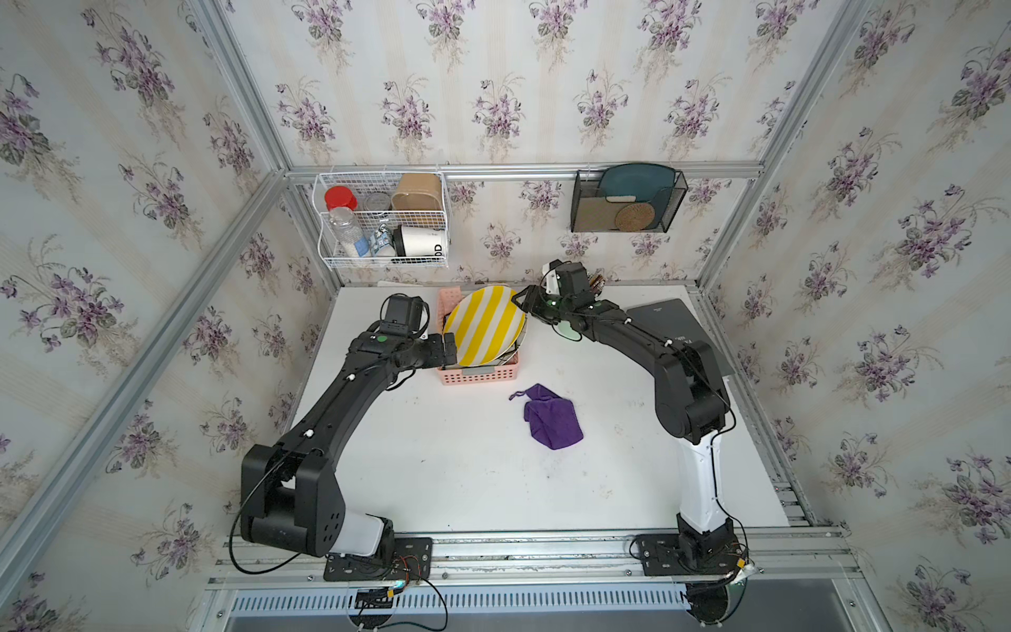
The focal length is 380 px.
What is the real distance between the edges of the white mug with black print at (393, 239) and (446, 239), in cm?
12.7
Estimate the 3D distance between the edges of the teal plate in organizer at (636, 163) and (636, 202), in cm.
9.0
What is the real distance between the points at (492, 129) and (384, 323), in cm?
55.7
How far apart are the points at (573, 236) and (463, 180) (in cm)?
36.4
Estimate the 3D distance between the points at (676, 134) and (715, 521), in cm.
83.6
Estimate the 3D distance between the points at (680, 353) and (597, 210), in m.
0.508
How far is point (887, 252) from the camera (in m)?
0.693
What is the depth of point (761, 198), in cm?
100.8
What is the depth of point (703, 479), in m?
0.606
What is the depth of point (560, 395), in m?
0.978
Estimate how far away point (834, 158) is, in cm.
79.5
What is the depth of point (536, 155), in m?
0.965
